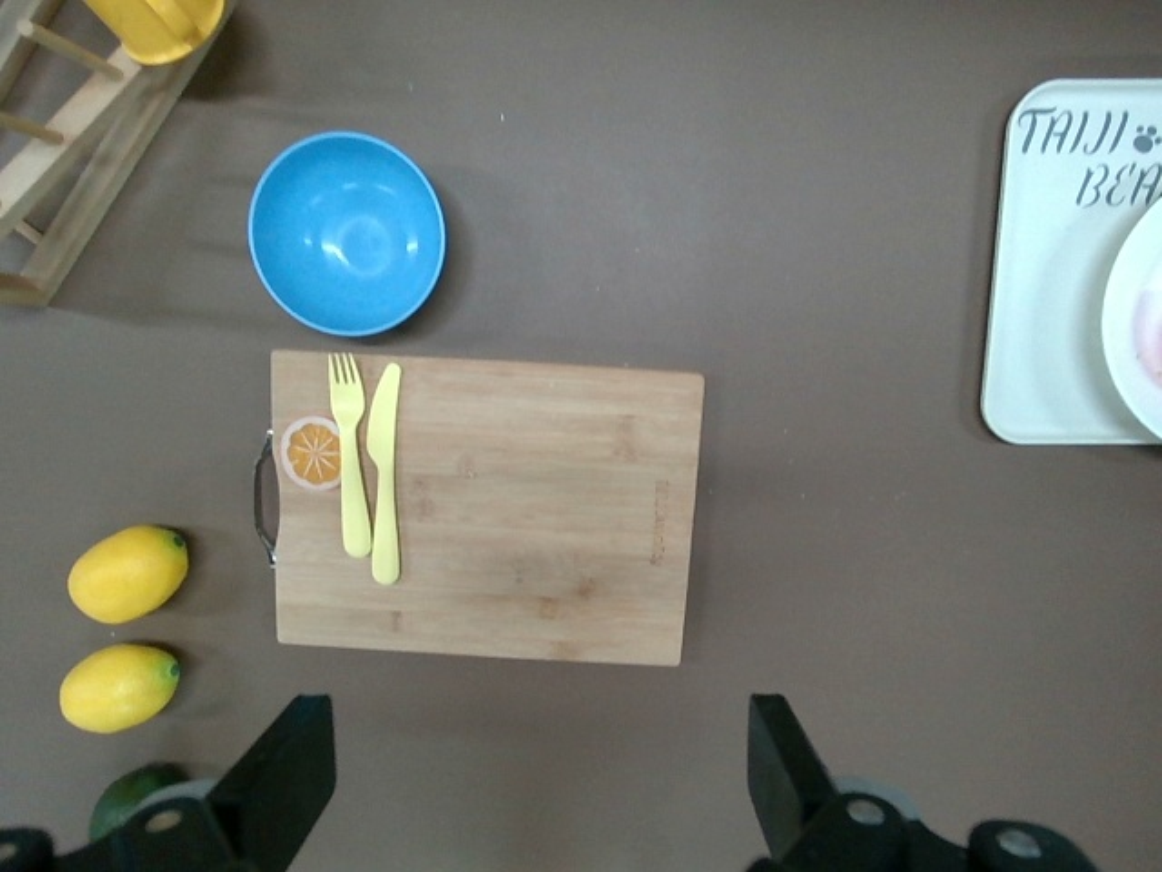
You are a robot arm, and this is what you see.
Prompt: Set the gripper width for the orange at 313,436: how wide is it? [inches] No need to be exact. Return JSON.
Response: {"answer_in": 2}

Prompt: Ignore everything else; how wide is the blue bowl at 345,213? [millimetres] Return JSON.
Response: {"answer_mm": 134}

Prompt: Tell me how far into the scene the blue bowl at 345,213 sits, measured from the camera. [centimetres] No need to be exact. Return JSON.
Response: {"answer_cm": 51}

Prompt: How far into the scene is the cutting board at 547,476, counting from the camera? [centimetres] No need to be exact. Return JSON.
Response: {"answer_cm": 55}

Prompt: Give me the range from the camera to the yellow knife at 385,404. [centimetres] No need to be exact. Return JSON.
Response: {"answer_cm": 53}

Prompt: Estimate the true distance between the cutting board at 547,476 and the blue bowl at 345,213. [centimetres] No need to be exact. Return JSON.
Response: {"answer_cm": 24}

